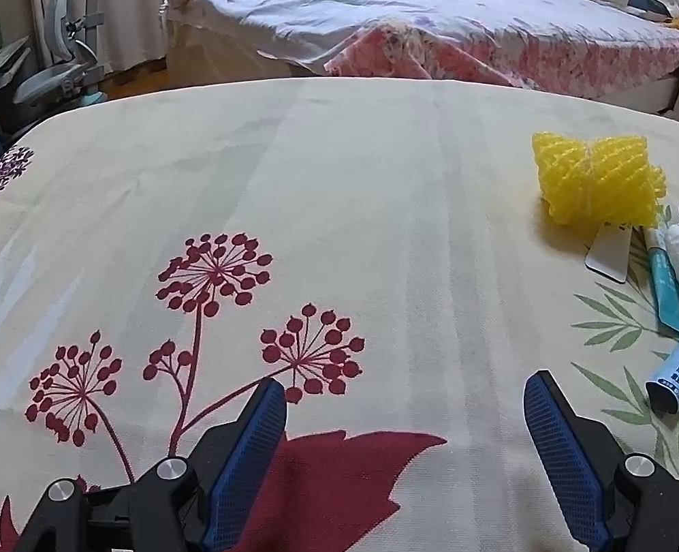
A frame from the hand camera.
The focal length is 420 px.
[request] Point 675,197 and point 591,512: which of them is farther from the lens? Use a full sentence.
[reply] Out of point 675,197 and point 591,512, the one further from the camera is point 675,197.
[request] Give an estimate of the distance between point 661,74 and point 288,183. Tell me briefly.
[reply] distance from point 661,74 to point 288,183 is roughly 1580 mm
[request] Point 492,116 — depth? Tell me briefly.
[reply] The range from the camera to point 492,116 is 295 mm.
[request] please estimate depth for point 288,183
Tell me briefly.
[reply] Point 288,183 lies at roughly 237 mm from the camera.
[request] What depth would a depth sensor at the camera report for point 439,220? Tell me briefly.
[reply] Point 439,220 appears at a camera distance of 209 mm.
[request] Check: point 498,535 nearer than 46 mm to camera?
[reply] no
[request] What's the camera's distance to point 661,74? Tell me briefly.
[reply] The depth at point 661,74 is 1047 mm.
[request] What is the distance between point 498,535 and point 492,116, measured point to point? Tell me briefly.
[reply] Straight-line distance, point 498,535 to point 492,116: 291 mm.
